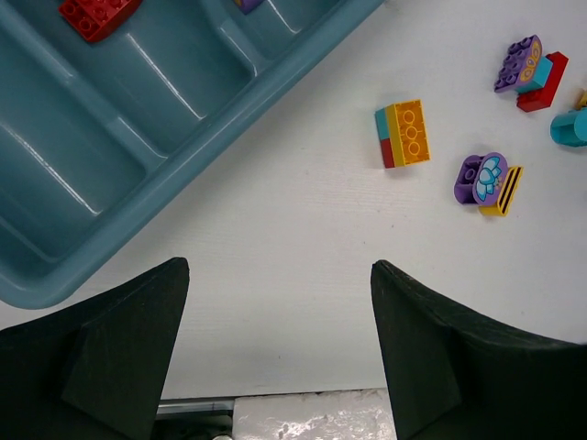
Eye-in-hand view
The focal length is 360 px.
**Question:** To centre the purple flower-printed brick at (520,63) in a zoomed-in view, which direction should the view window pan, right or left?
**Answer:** right

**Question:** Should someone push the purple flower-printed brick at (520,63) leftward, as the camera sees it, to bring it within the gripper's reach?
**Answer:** yes

